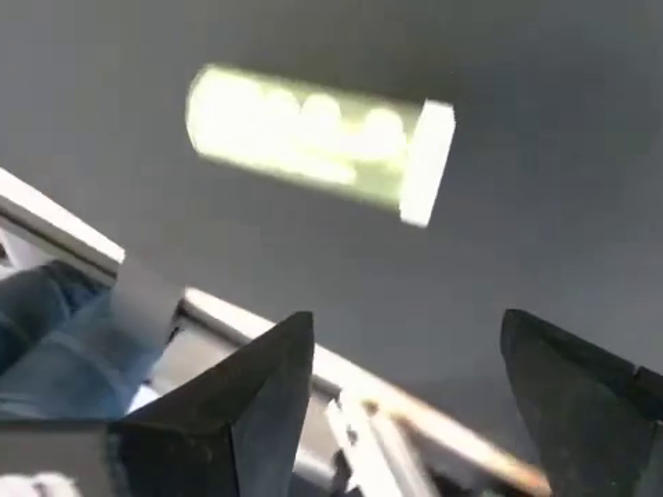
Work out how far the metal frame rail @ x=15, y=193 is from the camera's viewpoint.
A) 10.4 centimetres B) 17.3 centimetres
B)
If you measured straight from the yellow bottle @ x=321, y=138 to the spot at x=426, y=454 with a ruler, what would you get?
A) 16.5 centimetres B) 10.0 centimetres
A)
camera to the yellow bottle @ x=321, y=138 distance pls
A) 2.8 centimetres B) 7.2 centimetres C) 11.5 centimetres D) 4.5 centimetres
C)
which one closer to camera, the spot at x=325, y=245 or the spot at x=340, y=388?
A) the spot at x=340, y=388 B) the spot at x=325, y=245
B)
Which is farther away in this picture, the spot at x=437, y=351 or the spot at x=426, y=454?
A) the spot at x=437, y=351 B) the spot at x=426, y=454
B)
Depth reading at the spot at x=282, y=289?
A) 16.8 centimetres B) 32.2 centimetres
A)
